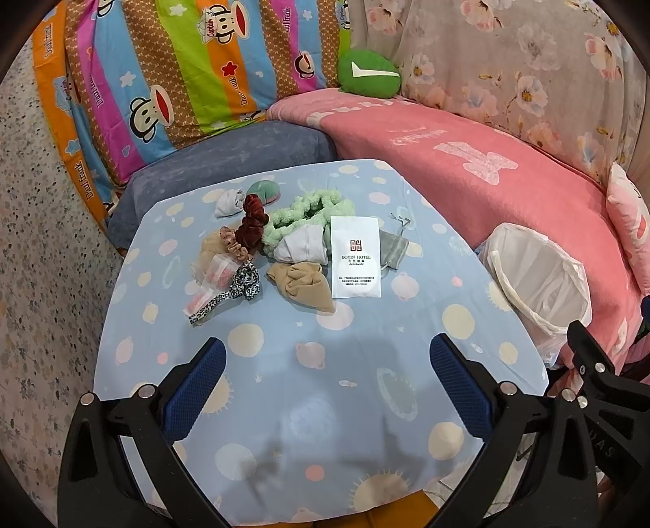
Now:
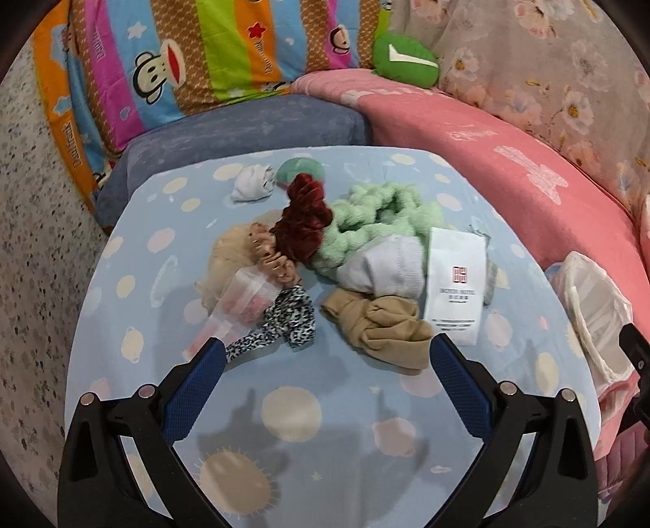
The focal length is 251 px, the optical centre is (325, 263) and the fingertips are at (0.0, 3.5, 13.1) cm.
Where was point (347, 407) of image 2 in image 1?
[279, 334]
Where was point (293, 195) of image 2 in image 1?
[245, 208]
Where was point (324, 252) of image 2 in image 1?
[265, 240]
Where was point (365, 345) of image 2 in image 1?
[288, 293]
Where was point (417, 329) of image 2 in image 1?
[313, 277]
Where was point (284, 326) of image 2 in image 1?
[241, 285]
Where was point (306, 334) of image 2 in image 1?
[254, 290]
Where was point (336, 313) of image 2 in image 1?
[274, 277]
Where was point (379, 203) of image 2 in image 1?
[307, 206]
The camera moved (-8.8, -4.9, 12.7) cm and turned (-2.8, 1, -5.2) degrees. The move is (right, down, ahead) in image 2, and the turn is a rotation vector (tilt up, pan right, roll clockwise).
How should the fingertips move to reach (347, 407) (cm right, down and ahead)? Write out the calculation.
Match in image 1: (279, 334)
Lens distortion: too large to triangulate
Depth by eye ≈ 18.0 cm
Right of the camera ≈ 1.7 cm
Down from the camera ≈ 11.8 cm
Offset = (right, down, depth) - fingertips = (1.7, 11.8, 18.0) - (0.0, 3.5, 13.1) = (1.7, 8.3, 4.9) cm
If I closed now, would that point be between the fingertips? no
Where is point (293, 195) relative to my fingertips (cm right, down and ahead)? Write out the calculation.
Match in image 1: (245, 208)
Lens distortion: too large to triangulate
Depth by eye ≈ 21.8 cm
Right of the camera ≈ -2.9 cm
Down from the camera ≈ -6.1 cm
Offset = (right, down, depth) - fingertips = (-2.9, -6.1, 21.8) - (0.0, 3.5, 13.1) = (-2.9, -9.6, 8.7) cm
If I closed now, would that point be between the fingertips? no
